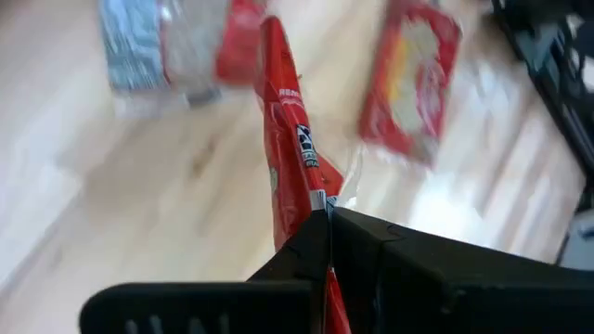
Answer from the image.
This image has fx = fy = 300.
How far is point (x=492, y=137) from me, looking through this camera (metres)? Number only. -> 0.384
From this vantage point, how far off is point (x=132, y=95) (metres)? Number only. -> 0.212
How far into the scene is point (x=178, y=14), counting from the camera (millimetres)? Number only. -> 223
